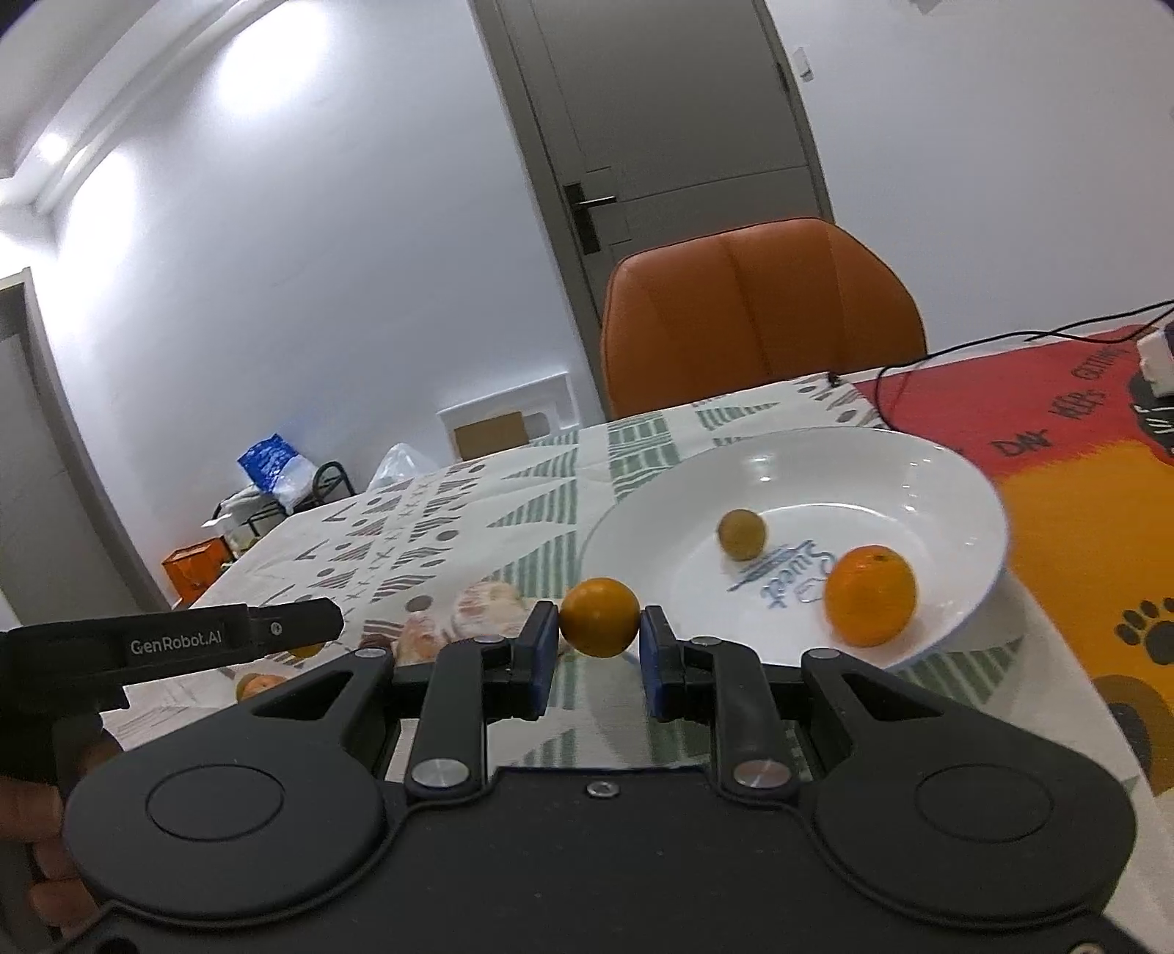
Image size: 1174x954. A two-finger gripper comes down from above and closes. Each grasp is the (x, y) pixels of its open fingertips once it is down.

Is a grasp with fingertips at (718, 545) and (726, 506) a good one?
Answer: No

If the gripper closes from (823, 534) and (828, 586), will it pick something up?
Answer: No

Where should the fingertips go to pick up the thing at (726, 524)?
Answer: [[682, 556], [808, 545]]

